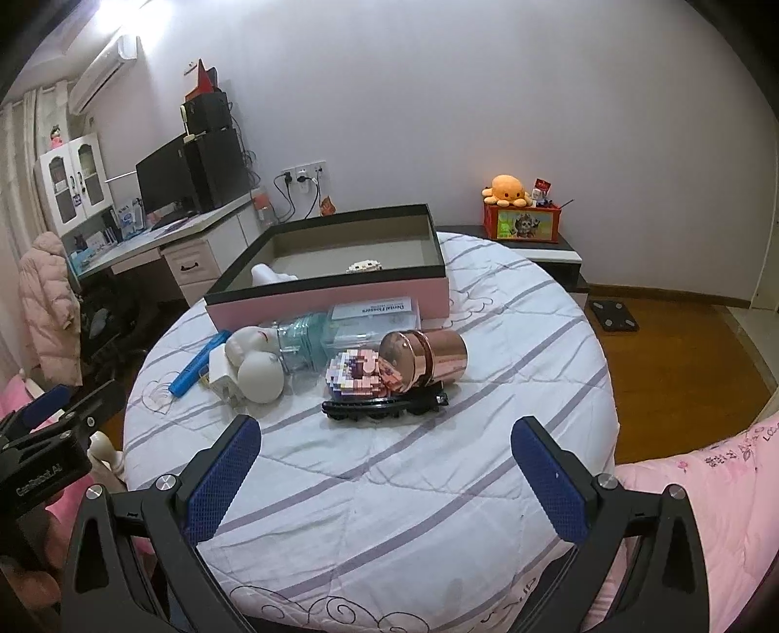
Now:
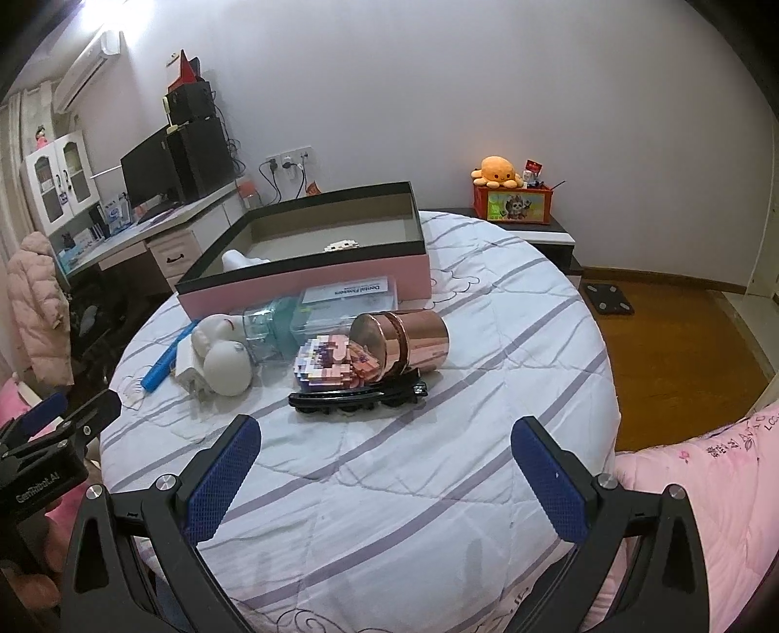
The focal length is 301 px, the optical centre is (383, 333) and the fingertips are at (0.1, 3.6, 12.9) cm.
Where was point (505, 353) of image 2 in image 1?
[515, 368]
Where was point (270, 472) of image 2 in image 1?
[304, 472]
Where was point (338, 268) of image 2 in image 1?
[364, 287]
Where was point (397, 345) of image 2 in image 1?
[423, 360]
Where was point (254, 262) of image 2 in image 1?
[283, 278]
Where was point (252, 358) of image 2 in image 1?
[285, 368]
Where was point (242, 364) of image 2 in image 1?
[276, 374]
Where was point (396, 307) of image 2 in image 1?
[419, 325]
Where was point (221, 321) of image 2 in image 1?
[255, 333]
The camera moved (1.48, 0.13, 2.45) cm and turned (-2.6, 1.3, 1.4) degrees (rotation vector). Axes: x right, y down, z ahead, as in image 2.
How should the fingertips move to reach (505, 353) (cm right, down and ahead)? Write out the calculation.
Match in image 1: (515, 368)
Lens distortion: small
Corrected for the turn = (515, 368) rotated by (2.6, -1.3, -1.4) degrees = (507, 351)
Parallax in x = 507 - 505 = 2 px, too small to triangulate
Estimated depth ≈ 21.5 cm
Right of the camera ≈ 9.2 cm
Down from the camera ≈ 1.5 cm
From the fingertips = (right, down, depth) - fingertips = (9.2, 1.5, 21.5) - (0.1, 3.6, 12.9) = (9.1, -2.1, 8.6) cm
Would closing now pinch that exact spot? no
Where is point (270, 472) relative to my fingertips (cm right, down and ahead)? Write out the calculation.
Match in image 1: (304, 472)
Lens distortion: too large to triangulate
Estimated depth ≈ 16.8 cm
Right of the camera ≈ -7.2 cm
Down from the camera ≈ 8.8 cm
From the fingertips = (right, down, depth) - fingertips = (-7.2, 8.8, 16.8) - (0.1, 3.6, 12.9) = (-7.3, 5.2, 3.9) cm
Would closing now pinch that exact spot? no
